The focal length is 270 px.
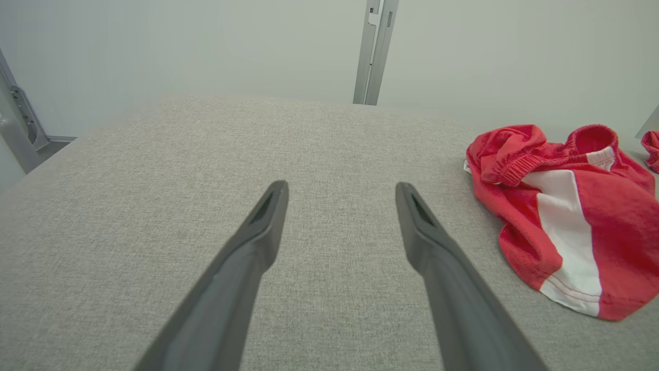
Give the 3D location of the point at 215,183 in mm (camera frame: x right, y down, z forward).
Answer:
(-110, -2, 261)

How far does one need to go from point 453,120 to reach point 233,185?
374mm

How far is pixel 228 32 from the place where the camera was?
0.667 m

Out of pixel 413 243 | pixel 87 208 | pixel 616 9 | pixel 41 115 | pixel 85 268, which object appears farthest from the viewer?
pixel 41 115

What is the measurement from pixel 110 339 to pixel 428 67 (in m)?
0.814

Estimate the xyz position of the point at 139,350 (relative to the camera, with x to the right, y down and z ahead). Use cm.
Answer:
(-11.2, 9.8, 15.7)

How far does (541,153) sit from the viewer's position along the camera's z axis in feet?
0.791

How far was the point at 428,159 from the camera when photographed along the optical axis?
32.4 cm

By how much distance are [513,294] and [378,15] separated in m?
0.678

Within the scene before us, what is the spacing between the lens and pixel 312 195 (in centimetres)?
25.9

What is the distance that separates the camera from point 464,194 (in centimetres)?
27.8

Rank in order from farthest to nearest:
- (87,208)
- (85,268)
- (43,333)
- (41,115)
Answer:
(41,115) > (87,208) > (85,268) > (43,333)

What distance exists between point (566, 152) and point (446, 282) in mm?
262

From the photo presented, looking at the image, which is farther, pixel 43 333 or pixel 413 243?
pixel 43 333

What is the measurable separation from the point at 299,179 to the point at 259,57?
0.572m

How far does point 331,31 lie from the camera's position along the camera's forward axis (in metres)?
0.669

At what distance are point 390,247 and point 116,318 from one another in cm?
19.6

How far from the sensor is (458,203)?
0.268 metres

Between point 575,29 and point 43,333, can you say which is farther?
point 575,29

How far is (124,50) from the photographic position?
0.687 metres

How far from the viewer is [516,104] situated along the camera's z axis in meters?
0.787

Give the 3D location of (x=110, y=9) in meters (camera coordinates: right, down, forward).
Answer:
(-0.546, -0.437, 0.627)
